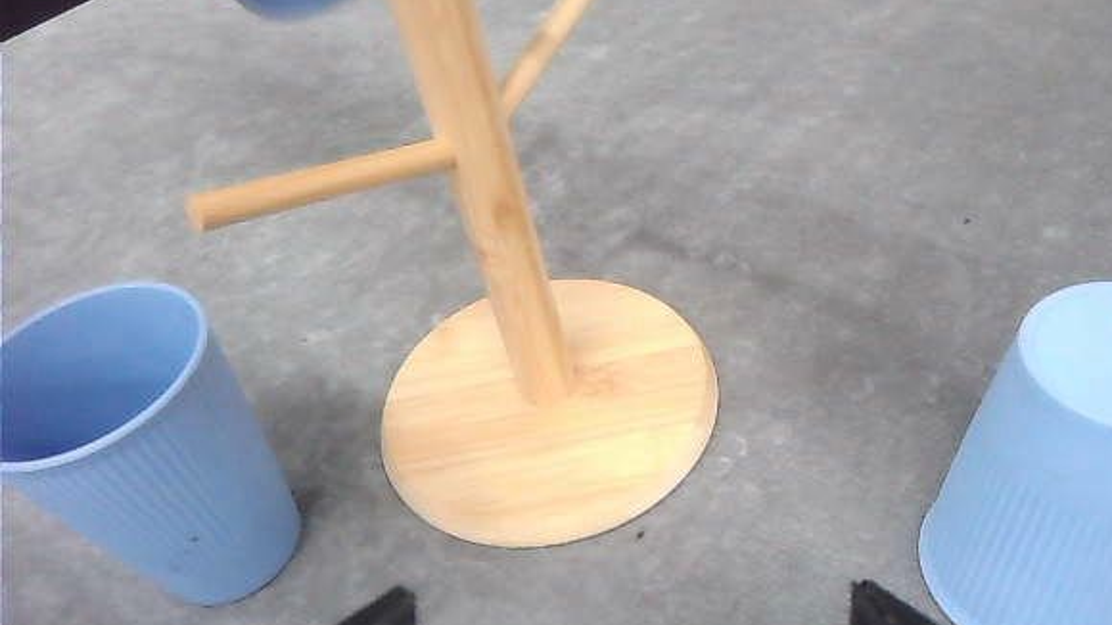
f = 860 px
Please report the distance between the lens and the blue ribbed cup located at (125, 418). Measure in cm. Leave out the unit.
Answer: 33.2
